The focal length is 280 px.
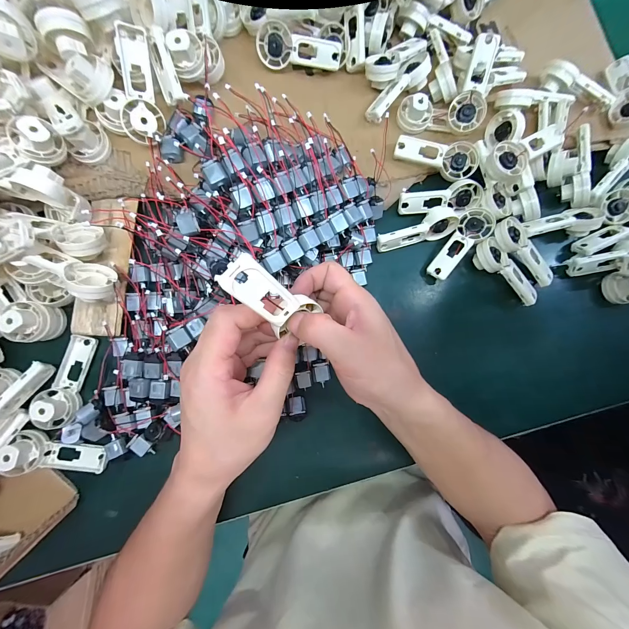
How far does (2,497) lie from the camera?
0.912ft

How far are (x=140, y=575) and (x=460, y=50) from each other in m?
0.612

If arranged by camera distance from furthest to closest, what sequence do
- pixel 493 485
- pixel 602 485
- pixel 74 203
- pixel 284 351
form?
pixel 602 485, pixel 74 203, pixel 493 485, pixel 284 351

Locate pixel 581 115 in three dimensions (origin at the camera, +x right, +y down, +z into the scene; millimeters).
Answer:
(311, -232, 331)

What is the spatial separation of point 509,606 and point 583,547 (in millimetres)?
80

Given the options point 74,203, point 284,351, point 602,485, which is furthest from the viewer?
point 602,485

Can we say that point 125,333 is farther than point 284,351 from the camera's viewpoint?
Yes

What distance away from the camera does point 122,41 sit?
262 mm

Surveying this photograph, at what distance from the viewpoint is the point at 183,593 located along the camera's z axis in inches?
9.51

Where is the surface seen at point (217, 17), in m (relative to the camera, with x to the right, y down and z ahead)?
(-0.104, -0.320, 0.306)

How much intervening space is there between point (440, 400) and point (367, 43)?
15.60 inches

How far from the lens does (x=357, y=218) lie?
0.296 meters

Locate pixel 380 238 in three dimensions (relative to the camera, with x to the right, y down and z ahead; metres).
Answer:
(0.075, -0.086, 0.321)

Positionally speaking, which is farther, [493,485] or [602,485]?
[602,485]

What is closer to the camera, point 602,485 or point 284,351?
point 284,351

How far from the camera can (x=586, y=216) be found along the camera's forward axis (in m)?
0.335

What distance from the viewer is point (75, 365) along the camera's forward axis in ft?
0.981

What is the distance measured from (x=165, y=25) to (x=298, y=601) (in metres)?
0.525

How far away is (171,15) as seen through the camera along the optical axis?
0.938 feet

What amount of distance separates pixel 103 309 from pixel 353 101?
0.366 m

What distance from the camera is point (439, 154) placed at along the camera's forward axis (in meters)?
0.322

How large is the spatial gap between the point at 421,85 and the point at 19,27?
0.391 metres

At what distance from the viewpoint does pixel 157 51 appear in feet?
0.890
